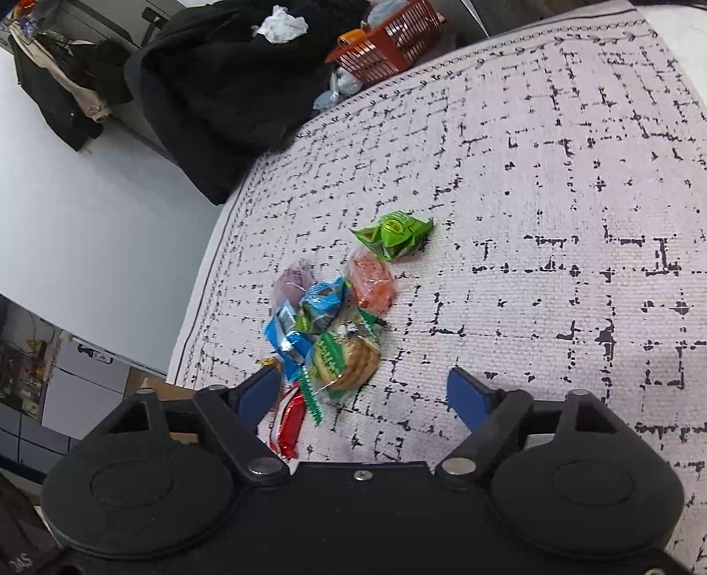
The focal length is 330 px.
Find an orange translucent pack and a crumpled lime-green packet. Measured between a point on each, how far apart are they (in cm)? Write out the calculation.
Orange translucent pack: pixel (372, 283), depth ~ 23.5 cm
Crumpled lime-green packet: pixel (393, 232), depth ~ 22.5 cm
Offset in the image plane ~ 3.8 cm
Depth offset = 23.5 - 22.5 = 1.0 cm
Distance = sqrt(offset in the image plane**2 + depth offset**2) = sqrt(3.8**2 + 1.0**2) = 3.9 cm
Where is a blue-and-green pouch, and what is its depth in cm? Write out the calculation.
Position in the image: (321, 303)
Edge pixels: (306, 332), (331, 282)
Size in the image = sqrt((331 - 306)**2 + (332 - 282)**2) = 56 px
True size ~ 4.5 cm
Distance = focal length * true size / size in the image = 330 * 4.5 / 56 = 26.5 cm
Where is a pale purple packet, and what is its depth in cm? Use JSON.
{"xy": [294, 283], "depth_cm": 30.1}
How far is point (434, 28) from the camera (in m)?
0.400
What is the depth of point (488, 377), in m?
0.165
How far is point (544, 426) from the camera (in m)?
0.076
